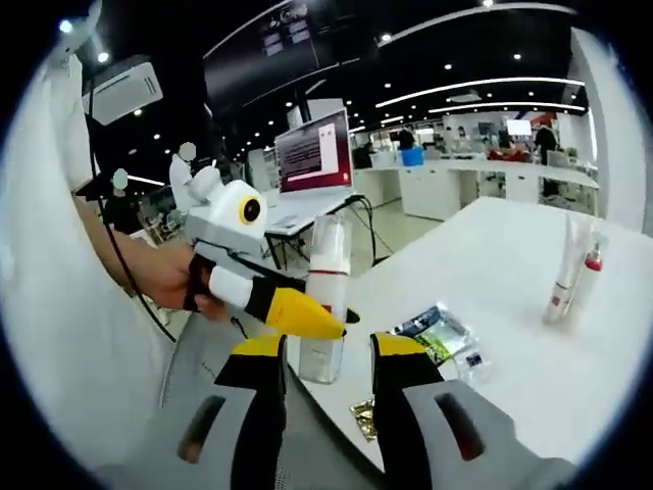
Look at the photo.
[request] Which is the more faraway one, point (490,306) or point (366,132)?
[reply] point (366,132)
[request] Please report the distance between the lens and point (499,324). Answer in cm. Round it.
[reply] 27 cm
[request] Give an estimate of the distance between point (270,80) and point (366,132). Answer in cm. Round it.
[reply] 512 cm
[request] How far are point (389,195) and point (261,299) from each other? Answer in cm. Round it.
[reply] 402 cm
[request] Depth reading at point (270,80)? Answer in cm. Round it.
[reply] 50 cm
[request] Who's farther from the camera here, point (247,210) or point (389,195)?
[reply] point (389,195)
